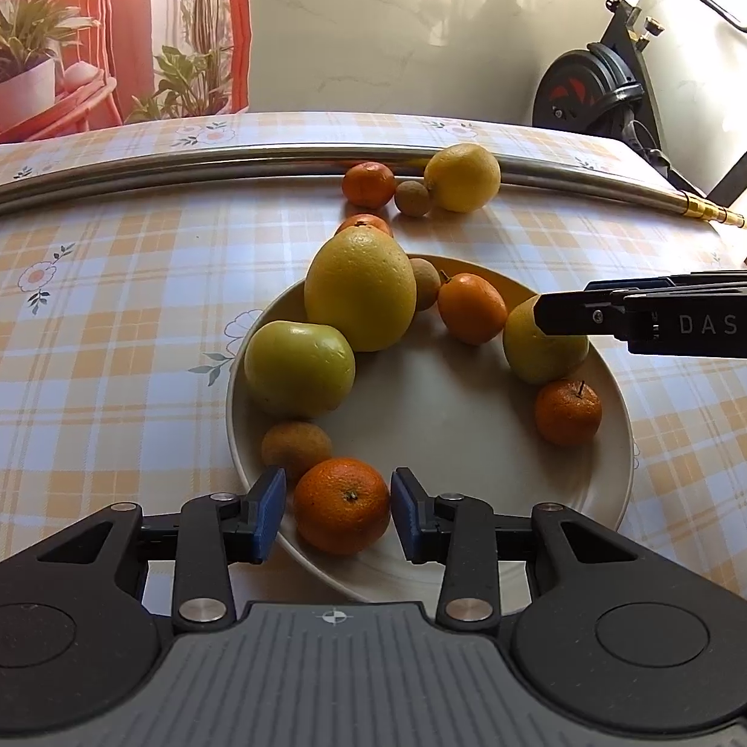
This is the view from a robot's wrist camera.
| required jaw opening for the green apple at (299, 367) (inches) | 1.9 |
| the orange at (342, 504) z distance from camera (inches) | 5.8 |
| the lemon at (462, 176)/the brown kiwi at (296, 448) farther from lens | lemon |
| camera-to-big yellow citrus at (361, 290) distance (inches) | 8.0 |
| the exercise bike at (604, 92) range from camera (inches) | 35.7 |
